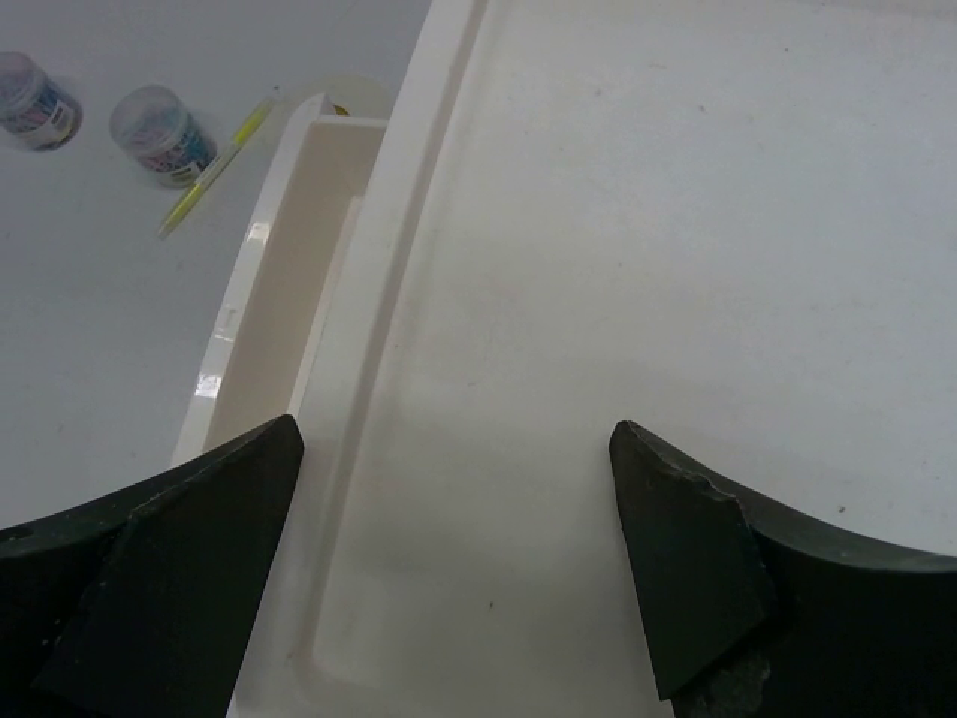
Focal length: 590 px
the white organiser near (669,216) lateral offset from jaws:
right: 0.06 metres
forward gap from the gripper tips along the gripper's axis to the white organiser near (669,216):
0.06 metres
